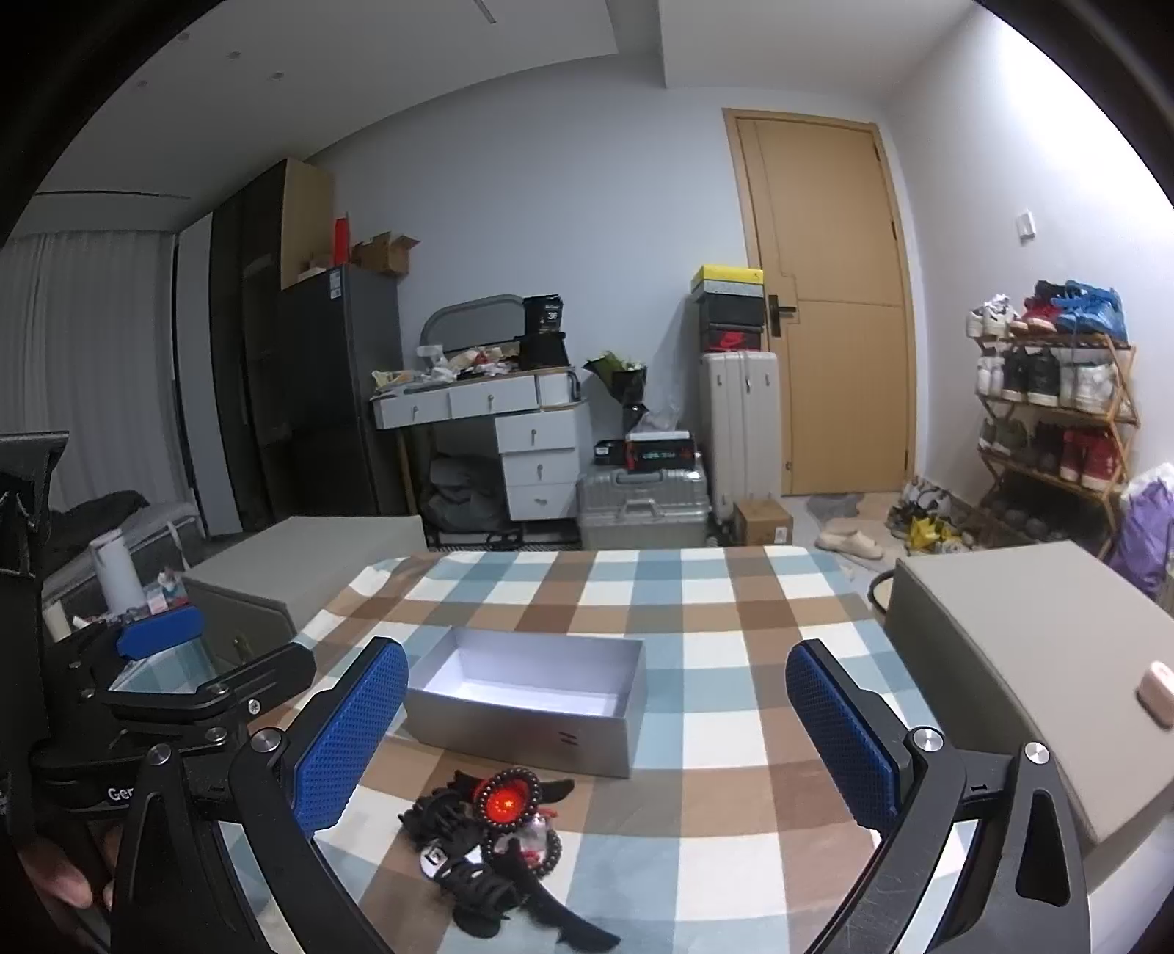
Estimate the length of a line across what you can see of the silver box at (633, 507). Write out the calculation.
Real size ≈ 47.2 cm
Opposite edges: (578, 512), (708, 502)
Apparent size = sqrt((708 - 578)^2 + (512 - 502)^2) = 130 px
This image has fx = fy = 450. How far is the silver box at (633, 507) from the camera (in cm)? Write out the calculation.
Distance = focal length * real size / apparent size = 450 * 47.2 / 130 = 163.4 cm
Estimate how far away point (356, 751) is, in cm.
7.7
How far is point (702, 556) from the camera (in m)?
0.652
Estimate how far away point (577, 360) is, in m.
2.169
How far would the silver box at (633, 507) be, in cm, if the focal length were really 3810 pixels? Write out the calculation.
Distance = focal length * real size / apparent size = 3810 * 47.2 / 130 = 1383.3 cm
